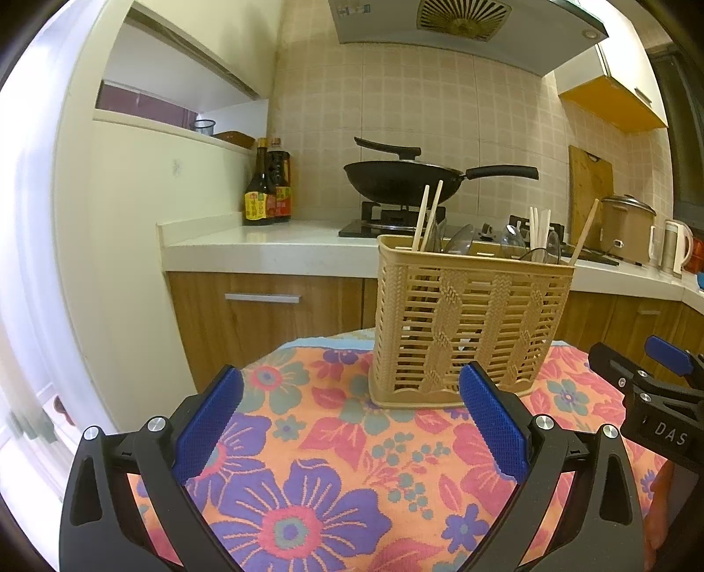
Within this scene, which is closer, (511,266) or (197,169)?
(511,266)

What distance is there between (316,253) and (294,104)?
816 mm

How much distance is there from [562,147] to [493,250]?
3.630ft

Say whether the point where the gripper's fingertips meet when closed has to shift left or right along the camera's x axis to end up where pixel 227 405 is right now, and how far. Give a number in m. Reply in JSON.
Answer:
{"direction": "left", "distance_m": 0.048}

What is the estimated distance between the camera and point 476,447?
0.182 m

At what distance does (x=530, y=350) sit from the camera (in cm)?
21.9

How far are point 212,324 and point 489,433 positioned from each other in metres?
0.529

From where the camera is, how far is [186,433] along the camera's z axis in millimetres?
61

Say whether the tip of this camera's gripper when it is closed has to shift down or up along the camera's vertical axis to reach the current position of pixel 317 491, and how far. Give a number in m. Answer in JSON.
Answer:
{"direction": "down", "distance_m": 0.104}

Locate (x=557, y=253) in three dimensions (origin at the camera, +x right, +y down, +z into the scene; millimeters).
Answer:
(212, -39, 216)

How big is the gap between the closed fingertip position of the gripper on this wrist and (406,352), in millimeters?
99

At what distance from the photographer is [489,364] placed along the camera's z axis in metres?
0.219

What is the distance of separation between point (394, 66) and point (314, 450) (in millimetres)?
1175

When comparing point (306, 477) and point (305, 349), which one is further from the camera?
point (305, 349)

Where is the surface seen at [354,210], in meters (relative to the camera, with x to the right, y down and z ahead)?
(0.013, -0.300, 0.972)

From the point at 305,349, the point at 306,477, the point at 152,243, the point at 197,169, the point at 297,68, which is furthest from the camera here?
the point at 297,68

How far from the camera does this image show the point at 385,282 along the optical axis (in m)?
0.204

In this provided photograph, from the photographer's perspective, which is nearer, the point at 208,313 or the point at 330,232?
the point at 208,313

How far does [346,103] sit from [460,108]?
44.2 centimetres

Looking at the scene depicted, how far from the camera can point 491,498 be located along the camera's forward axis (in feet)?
0.436

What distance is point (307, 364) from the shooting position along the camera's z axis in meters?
0.296

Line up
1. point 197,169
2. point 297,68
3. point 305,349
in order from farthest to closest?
point 297,68 → point 197,169 → point 305,349

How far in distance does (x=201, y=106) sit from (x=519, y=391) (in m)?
1.287

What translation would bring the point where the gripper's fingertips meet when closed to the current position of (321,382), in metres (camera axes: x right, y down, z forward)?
(-0.030, 0.059, 0.137)

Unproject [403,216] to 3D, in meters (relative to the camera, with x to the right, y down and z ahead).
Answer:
(0.131, -0.191, 0.657)

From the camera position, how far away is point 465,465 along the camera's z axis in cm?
16.6

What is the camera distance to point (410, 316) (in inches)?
8.01
